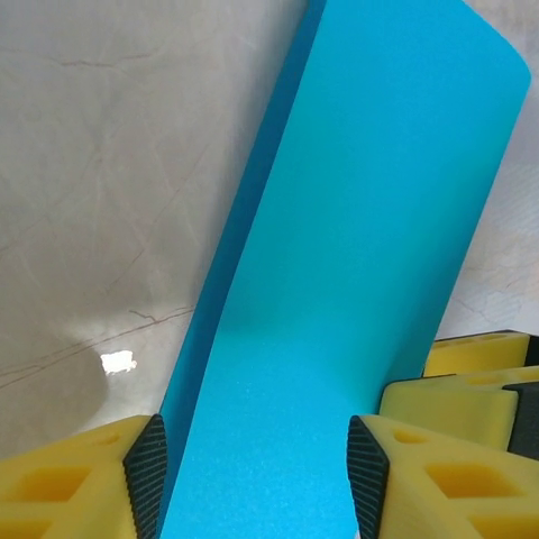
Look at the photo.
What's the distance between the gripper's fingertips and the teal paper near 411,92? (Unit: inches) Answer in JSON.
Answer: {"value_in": 3.8}
